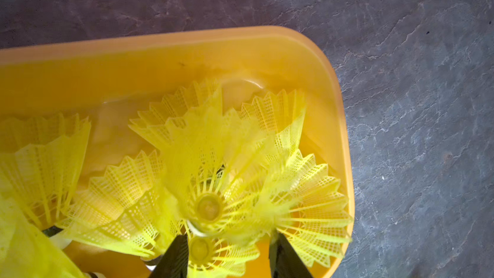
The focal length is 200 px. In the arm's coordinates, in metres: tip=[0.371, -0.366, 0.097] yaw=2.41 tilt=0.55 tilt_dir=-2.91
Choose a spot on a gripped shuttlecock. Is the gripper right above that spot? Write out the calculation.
Gripped shuttlecock: at (18, 157)
Going straight down, the gripper lands at: (197, 190)
Gap right in the image ≈ -0.092 m
Gap up in the image ≈ 0.040 m
Image right, in the arm's axes = (cos(yaw), sin(yaw)) = (cos(2.41), sin(2.41)) = (-0.744, 0.668)
Image up, in the arm's axes = (-sin(yaw), cos(yaw)) = (-0.668, -0.744)
Move = gap right * image right + gap up * image up = -0.092 * (-0.744, 0.668) + 0.040 * (-0.668, -0.744) = (0.042, -0.091) m
Goal = tip + move = (0.371, -0.366) + (0.042, -0.091) = (0.413, -0.457) m
Length of the move = sqrt(0.042^2 + (-0.091)^2) = 0.100 m
Lined up (within 0.02 m)? 0.100 >= 0.02, so no
